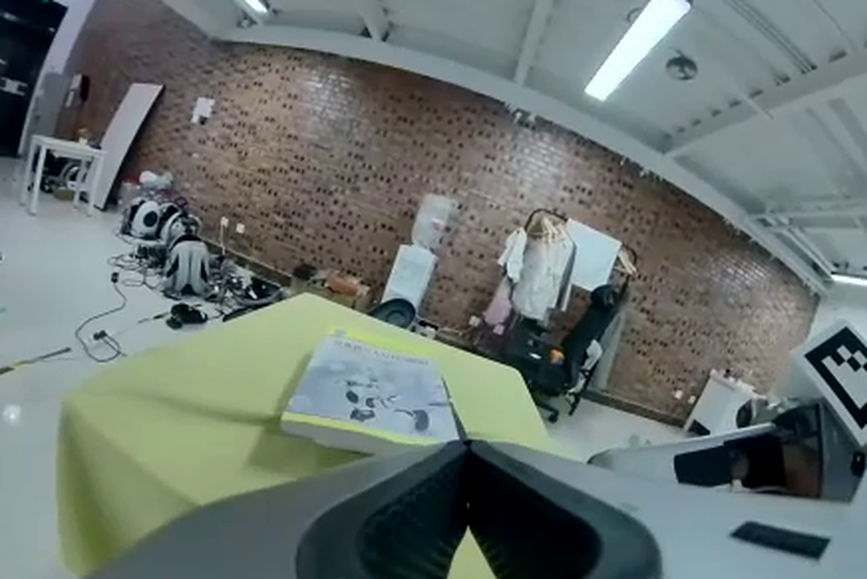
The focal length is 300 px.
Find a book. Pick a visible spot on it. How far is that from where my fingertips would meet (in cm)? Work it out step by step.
Where the fingertips would meet: pixel (479, 435), depth: about 11.0 cm
Book: pixel (372, 392), depth: about 36.4 cm
Forward = object depth - fingertip depth = 36.4 - 11.0 = 25.4 cm
Right of the fingertips: about -11.7 cm
Down from the fingertips: about 6.8 cm
Total distance = sqrt(forward^2 + right^2 + down^2) = sqrt(25.4^2 + (-11.7)^2 + 6.8^2) = 28.8 cm
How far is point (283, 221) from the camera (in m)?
2.747
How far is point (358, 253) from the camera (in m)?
2.799
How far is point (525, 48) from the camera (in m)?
2.059
